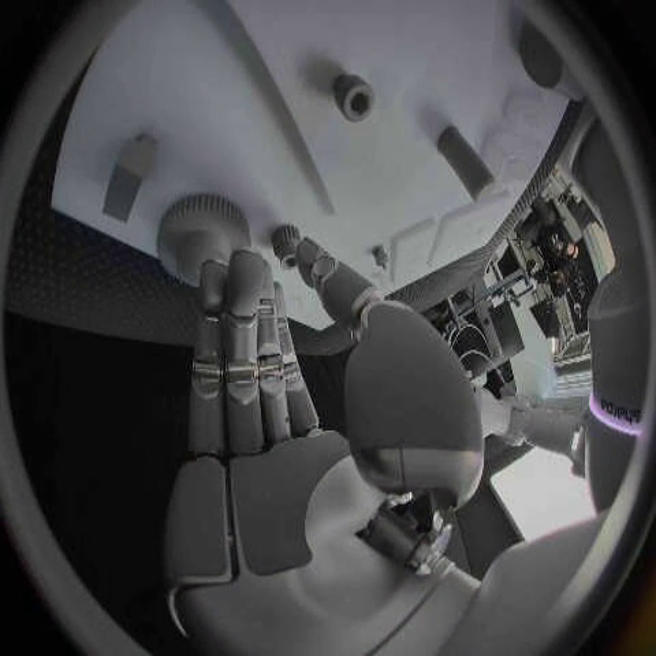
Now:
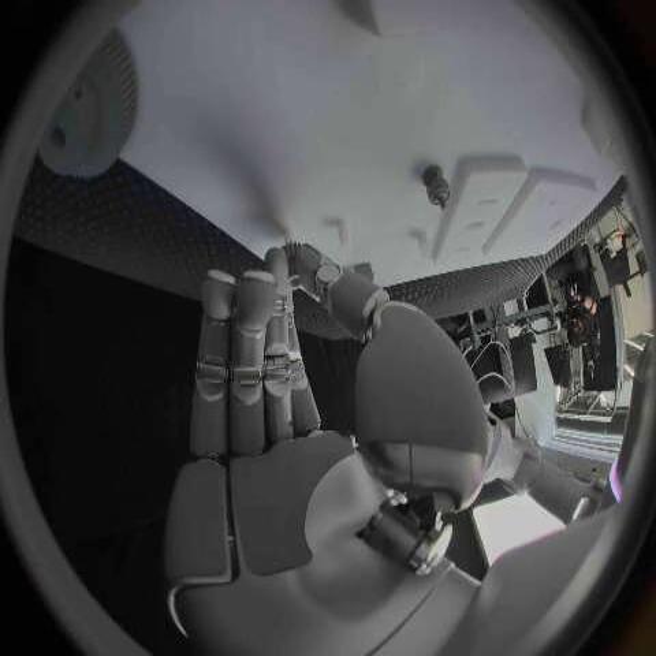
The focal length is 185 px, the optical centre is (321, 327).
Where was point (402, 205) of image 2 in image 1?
[363, 266]
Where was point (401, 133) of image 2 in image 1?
[355, 240]
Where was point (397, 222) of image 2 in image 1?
[362, 273]
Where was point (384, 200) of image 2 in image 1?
[352, 267]
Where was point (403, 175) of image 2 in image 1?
[360, 255]
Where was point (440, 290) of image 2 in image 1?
[408, 295]
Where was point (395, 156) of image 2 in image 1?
[354, 249]
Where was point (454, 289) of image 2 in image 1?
[419, 291]
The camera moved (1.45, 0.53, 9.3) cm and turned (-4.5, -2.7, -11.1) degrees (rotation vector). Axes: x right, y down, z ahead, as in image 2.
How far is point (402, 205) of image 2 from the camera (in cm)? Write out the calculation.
Match in image 1: (363, 266)
Lens distortion: too large to triangulate
Depth ≈ 11.3 cm
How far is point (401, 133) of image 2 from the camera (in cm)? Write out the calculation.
Match in image 1: (355, 240)
Lens distortion: too large to triangulate
Depth ≈ 6.6 cm
